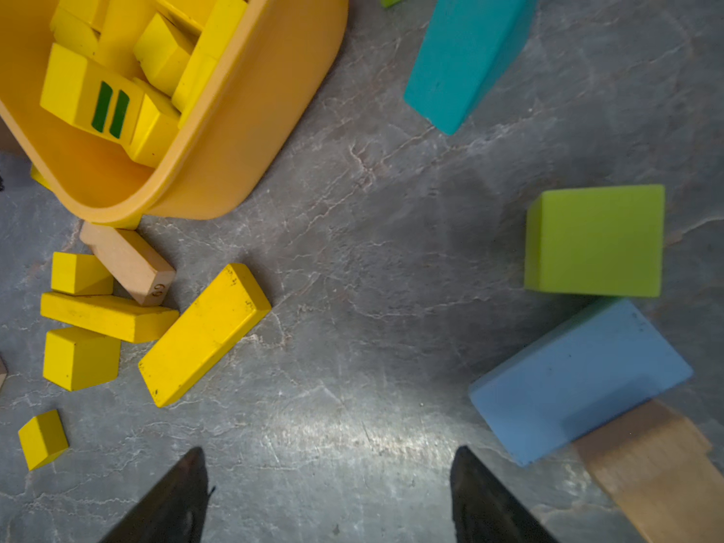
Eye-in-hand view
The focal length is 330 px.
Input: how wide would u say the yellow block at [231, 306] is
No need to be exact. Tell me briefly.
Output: Width-wise, the yellow block at [231, 306] comes in at 3 cm.
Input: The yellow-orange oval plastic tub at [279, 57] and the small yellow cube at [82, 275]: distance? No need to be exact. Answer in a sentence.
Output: The straight-line distance between the yellow-orange oval plastic tub at [279, 57] and the small yellow cube at [82, 275] is 18 cm.
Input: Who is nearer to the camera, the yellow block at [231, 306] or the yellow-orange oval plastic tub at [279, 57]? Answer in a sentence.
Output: Of the yellow block at [231, 306] and the yellow-orange oval plastic tub at [279, 57], the camera is closer to the yellow-orange oval plastic tub.
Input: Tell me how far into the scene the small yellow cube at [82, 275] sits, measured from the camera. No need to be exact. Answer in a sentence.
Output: The range from the camera to the small yellow cube at [82, 275] is 21 cm.
